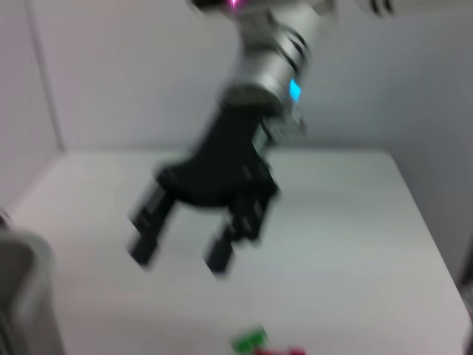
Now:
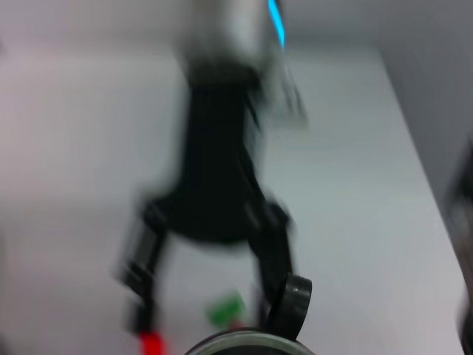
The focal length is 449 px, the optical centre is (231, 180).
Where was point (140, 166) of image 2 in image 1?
[179, 238]
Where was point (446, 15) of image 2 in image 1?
[445, 107]
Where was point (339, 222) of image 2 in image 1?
[361, 285]
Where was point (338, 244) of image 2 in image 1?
[361, 304]
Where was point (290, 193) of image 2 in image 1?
[314, 259]
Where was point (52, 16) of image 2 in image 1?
[104, 117]
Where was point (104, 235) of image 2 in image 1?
[148, 297]
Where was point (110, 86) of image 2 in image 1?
[151, 173]
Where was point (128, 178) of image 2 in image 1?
[169, 248]
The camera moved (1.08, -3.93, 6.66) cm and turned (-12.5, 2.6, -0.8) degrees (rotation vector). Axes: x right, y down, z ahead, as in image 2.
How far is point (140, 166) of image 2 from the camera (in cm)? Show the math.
In image 1: (179, 238)
Lens distortion: small
Corrected for the turn = (179, 238) rotated by (12.5, -2.6, 0.8) degrees = (158, 139)
Shift in y = 139 − 166 = -27 px
Pixels from centre = 139 − 180 = -41 px
Depth = (focal length × move down − pixels from centre × move ahead) / shift = (449 × (-3.93) − (-41) × 6.66) / (-27) = (-1764.57 − (-273.06)) / (-27) = -1491.51 / (-27) = 55.2 cm
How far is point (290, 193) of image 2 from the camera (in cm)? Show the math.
In image 1: (314, 259)
Lens distortion: small
Corrected for the turn = (314, 259) rotated by (12.5, -2.6, 0.8) degrees = (292, 161)
Shift in y = 161 − 193 = -32 px
Pixels from centre = 161 − 180 = -19 px
Depth = (focal length × move down − pixels from centre × move ahead) / shift = (449 × (-3.93) − (-19) × 6.66) / (-32) = (-1764.57 − (-126.54)) / (-32) = -1638.03 / (-32) = 51.2 cm
